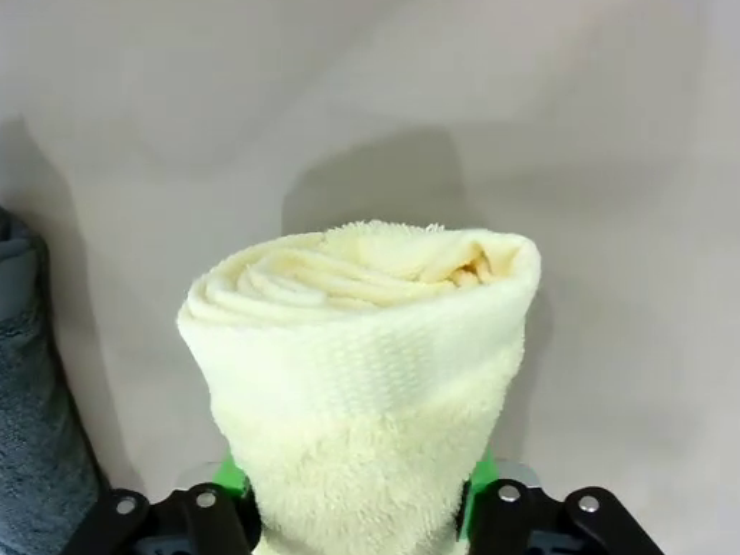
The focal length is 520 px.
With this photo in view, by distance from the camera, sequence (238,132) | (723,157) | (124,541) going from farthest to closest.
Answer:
(238,132), (723,157), (124,541)

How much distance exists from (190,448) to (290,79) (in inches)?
6.52

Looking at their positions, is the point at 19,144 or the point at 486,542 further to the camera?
the point at 19,144

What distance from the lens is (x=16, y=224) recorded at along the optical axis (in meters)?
0.185

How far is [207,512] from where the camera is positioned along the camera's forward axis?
0.304 feet

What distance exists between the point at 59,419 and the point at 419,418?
7.35 inches

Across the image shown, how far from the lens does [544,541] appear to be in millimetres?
93

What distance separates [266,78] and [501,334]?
100 millimetres

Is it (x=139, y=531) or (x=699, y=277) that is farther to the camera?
(x=699, y=277)

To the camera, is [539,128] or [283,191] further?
[283,191]

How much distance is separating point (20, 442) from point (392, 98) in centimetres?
19.6

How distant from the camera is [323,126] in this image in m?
0.145

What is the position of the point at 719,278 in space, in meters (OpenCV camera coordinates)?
(0.100, 0.000, 0.126)

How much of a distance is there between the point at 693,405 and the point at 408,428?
0.109 metres

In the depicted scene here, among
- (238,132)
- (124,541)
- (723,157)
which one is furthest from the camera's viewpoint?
(238,132)

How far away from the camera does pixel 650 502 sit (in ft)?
0.528

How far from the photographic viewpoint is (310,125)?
0.146 metres

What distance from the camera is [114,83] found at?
15.9 cm

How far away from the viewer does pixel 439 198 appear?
14.3 centimetres

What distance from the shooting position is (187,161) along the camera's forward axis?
0.162 m

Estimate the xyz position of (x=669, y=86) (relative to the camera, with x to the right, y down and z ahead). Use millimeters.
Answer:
(76, -49, 112)

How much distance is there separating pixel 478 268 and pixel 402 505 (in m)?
0.051

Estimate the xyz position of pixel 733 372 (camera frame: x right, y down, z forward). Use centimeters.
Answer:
(11.4, 2.9, 13.4)
